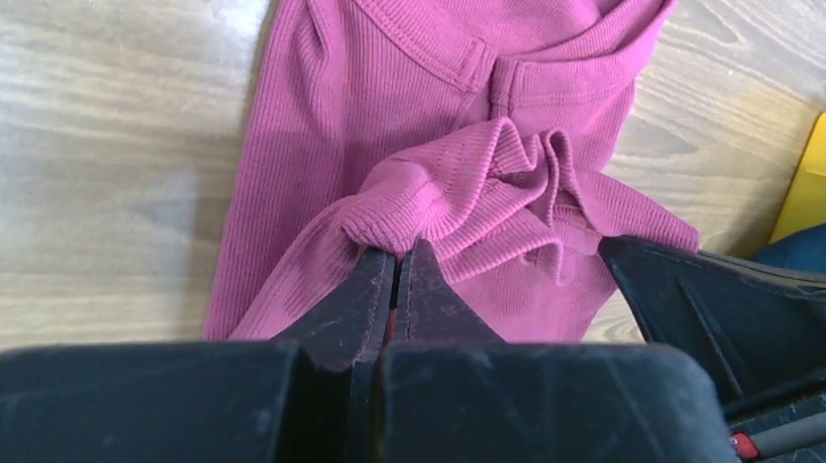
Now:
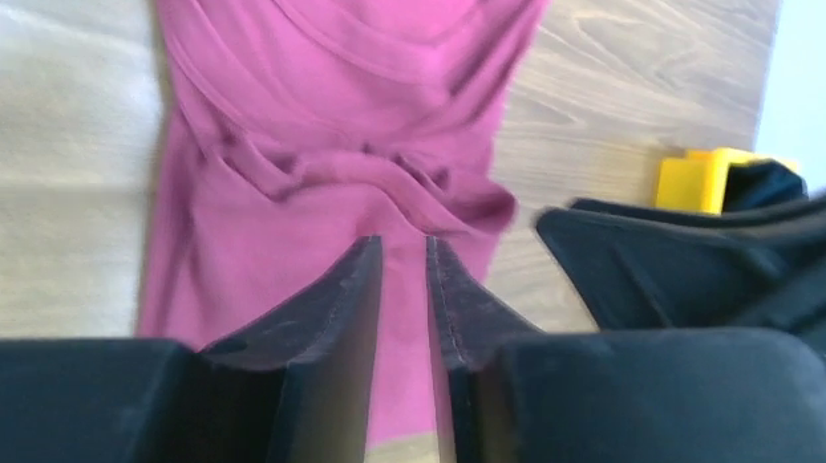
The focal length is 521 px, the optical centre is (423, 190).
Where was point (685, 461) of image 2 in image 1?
on the gripper
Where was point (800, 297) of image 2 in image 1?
moved
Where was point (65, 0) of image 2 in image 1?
out of view
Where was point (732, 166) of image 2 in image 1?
out of view
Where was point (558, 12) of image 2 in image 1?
out of view
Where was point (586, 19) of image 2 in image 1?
out of view
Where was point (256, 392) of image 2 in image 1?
on the gripper
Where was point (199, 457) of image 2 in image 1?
on the gripper
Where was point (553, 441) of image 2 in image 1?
on the gripper
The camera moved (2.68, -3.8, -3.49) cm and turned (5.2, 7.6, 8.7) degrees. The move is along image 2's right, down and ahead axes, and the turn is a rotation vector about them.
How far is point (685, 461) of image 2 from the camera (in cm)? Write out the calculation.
Same point in image 1: it moves with the camera, so can't triangulate
Depth ≈ 3.0 cm
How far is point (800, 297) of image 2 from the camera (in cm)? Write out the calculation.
Same point in image 1: it moved, so can't triangulate
Depth ≈ 16.7 cm
